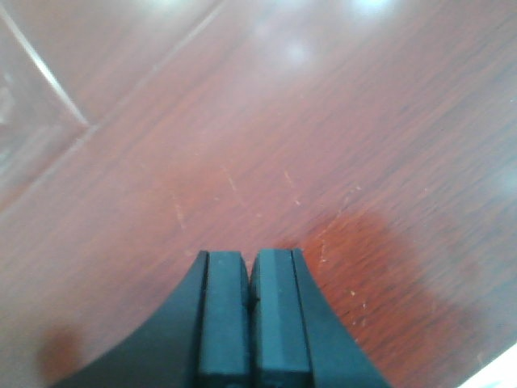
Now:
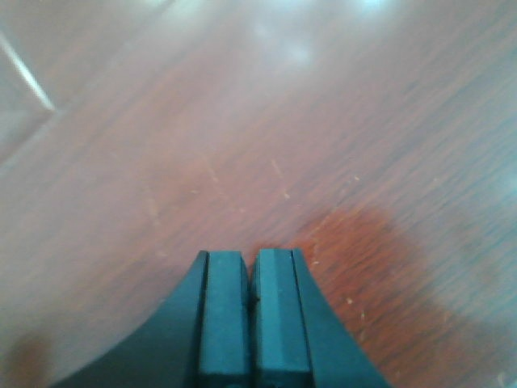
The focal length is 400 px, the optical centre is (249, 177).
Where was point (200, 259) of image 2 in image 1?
on the gripper
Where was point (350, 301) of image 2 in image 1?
[353, 294]
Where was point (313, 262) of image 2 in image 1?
[321, 260]
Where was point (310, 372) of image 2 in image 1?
on the gripper
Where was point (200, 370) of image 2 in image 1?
on the gripper
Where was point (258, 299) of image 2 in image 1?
on the gripper
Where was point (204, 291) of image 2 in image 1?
on the gripper
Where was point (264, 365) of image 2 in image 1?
on the gripper
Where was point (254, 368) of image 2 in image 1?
on the gripper
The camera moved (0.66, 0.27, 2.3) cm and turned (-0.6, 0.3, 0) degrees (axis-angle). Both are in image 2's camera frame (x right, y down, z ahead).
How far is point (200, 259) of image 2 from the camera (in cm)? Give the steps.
In image 1: it moves with the camera, so can't triangulate
Estimated depth: about 10.4 cm
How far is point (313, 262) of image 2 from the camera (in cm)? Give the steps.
In image 1: (321, 260)
Lens distortion: small
Without the rotation = (321, 260) rotated by (0.6, -0.3, 0) degrees = (319, 256)
Shift in x = 319 - 313 = 6 px, too small to triangulate
Estimated depth: about 14.3 cm
